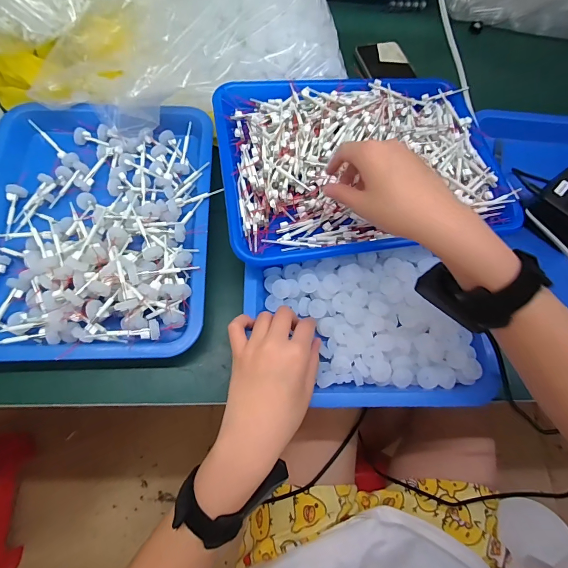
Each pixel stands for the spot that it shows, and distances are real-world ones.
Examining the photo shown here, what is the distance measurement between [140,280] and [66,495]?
3.158ft

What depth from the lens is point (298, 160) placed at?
1.272ft

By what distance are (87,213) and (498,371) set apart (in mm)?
470

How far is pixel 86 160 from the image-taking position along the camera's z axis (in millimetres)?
438

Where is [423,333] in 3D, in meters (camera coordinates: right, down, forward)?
(0.151, 0.054, 0.373)

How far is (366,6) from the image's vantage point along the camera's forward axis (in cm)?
61.4

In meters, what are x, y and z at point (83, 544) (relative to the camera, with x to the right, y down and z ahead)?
(-0.547, 0.712, 0.944)

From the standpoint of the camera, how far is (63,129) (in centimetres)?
45.0

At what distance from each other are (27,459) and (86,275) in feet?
2.982

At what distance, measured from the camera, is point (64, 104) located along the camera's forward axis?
440mm

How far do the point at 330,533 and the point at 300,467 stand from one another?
3.57 inches

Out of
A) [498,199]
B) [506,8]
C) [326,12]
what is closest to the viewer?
[498,199]

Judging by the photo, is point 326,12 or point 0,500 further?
point 0,500

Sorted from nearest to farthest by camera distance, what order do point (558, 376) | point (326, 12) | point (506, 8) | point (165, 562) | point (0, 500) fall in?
point (558, 376) → point (165, 562) → point (326, 12) → point (506, 8) → point (0, 500)

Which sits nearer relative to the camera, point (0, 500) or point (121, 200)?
point (121, 200)

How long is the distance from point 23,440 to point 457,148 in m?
1.214

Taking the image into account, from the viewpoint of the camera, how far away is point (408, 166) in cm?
26.2

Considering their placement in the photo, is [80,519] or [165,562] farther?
[80,519]

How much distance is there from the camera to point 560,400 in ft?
0.871

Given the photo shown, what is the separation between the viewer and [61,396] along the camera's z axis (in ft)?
1.167

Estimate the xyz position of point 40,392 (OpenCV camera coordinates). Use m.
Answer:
(-0.249, 0.112, 0.354)

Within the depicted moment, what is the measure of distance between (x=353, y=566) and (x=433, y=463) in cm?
23.9

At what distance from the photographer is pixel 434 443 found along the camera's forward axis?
597 millimetres
